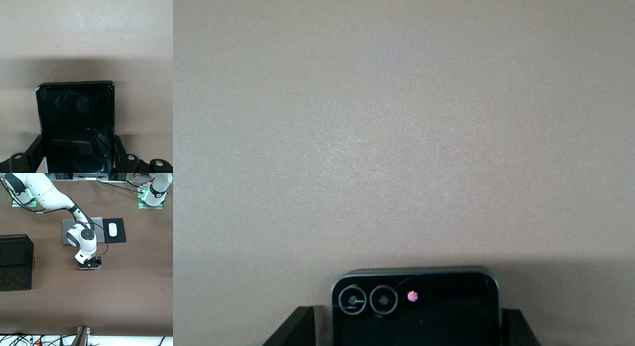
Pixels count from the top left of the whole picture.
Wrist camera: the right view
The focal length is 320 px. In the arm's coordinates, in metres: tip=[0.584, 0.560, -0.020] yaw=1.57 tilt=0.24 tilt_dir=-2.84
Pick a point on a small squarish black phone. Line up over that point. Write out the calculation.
Small squarish black phone: pixel (416, 332)
Where the gripper would land: (412, 316)
Offset right in the image ≈ 0.006 m
Offset up in the image ≈ 0.000 m
Image right, in the arm's axes = (cos(yaw), sin(yaw)) = (cos(1.57), sin(1.57)) = (0.001, 1.000)
Image up, in the arm's axes = (-sin(yaw), cos(yaw)) = (-1.000, 0.001)
Move = offset right × image right + offset up × image up = 0.006 × (0.001, 1.000) + 0.000 × (-1.000, 0.001) = (0.000, 0.006) m
Goal = tip + move = (0.584, 0.560) + (0.000, 0.006) = (0.584, 0.566) m
Distance to move = √(0.000² + 0.006²) = 0.006 m
Lined up to begin with (within 0.02 m)? 0.006 < 0.02, so yes
